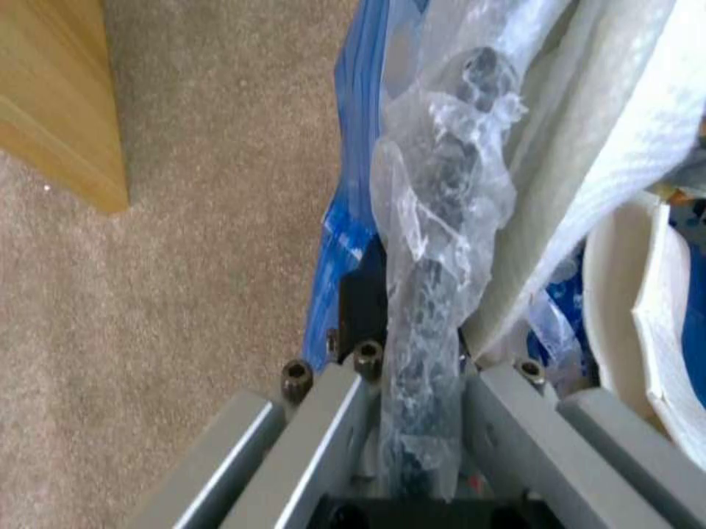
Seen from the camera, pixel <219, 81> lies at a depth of 0.42 m.
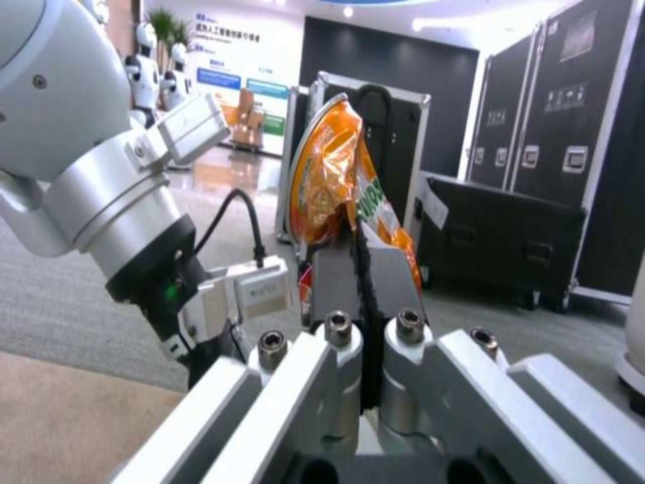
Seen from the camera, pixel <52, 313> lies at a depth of 1.04 m.
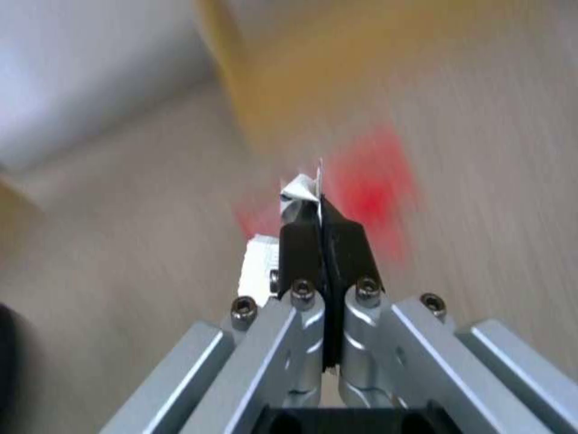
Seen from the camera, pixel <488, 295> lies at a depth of 0.33 m.
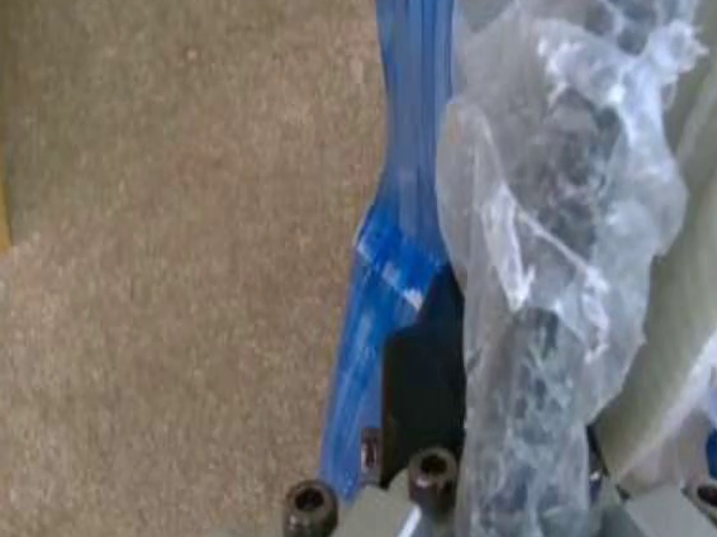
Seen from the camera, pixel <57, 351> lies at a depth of 0.44 m.
